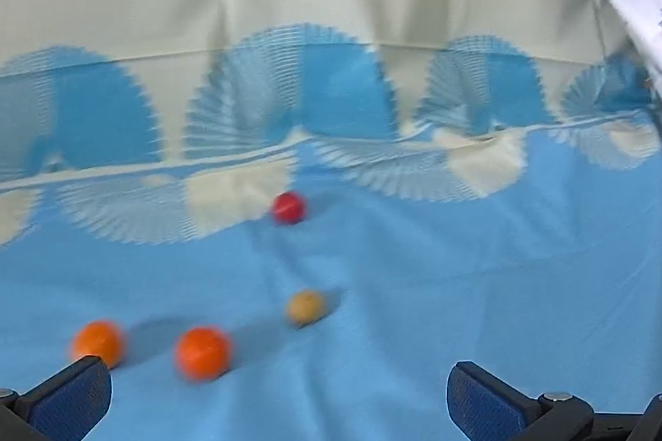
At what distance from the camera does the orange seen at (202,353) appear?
Its depth is about 34.1 cm.
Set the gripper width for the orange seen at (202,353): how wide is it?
Probably around 3.8 cm.
